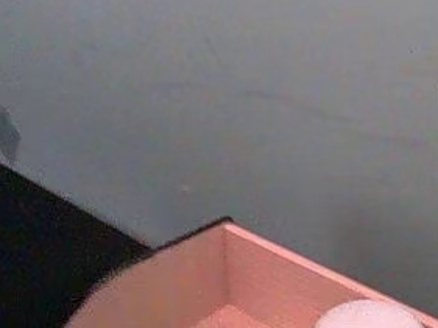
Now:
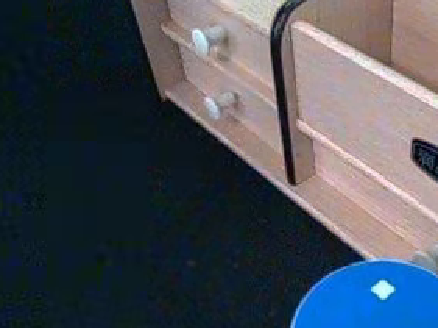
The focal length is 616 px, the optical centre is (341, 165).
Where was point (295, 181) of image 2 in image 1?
out of view
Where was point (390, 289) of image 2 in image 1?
out of view
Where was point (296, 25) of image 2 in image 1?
out of view
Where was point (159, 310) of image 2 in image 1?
out of view
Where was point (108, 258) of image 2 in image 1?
out of view
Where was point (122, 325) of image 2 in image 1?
out of view
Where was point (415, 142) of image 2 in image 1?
out of view
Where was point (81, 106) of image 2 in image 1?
out of view
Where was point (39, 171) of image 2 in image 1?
out of view
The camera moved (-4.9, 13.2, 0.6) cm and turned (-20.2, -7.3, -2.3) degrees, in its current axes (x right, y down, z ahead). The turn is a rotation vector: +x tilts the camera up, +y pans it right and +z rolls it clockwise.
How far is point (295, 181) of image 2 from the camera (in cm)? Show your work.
Match in image 1: out of view, so can't triangulate
Depth ≈ 28.2 cm
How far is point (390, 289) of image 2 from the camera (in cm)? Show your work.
Match in image 1: out of view, so can't triangulate
Depth ≈ 18.2 cm
